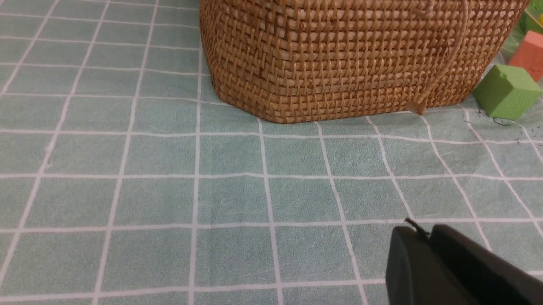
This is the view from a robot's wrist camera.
(1) i need the depth for the point at <186, 48>
Answer in a sentence.
Solution: The estimated depth of the point at <186, 48> from the camera is 36.1 centimetres.
(2) Let me know whether the point at <220, 128> is farther from the camera than 60 centimetres.
Solution: no
(3) Please report the distance between the lens and the point at <435, 31>. Answer in a sentence.
Solution: The picture puts the point at <435, 31> at a depth of 28.0 centimetres.
(4) Give the depth of the point at <158, 201> relative to the camera. Answer in a sentence.
Solution: The z-distance from the camera to the point at <158, 201> is 23.5 centimetres.
(5) Estimate the camera's range to the point at <303, 256>. Answer in a sentence.
Solution: The distance between the lens and the point at <303, 256> is 22.4 centimetres.
(6) How far is the point at <202, 260> from where the picture was taken? Answer in a sentence.
Solution: The point at <202, 260> lies at roughly 21.2 centimetres from the camera.
(7) Depth of the point at <378, 285> from the viewer? Answer in a sentence.
Solution: The point at <378, 285> has a depth from the camera of 22.0 centimetres.
